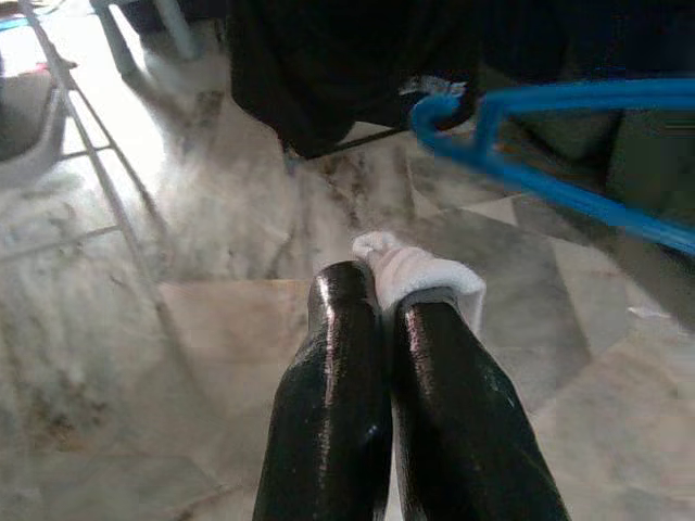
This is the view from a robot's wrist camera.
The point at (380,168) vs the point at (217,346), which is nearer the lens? The point at (217,346)
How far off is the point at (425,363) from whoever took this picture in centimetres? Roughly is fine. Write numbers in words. Six centimetres
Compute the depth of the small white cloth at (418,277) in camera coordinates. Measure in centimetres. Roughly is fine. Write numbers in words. Eight centimetres
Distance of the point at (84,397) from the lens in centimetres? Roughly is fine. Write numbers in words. Seventy-nine centimetres
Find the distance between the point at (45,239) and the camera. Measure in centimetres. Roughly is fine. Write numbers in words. One hundred centimetres
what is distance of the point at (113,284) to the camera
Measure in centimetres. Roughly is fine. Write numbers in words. Ninety-two centimetres
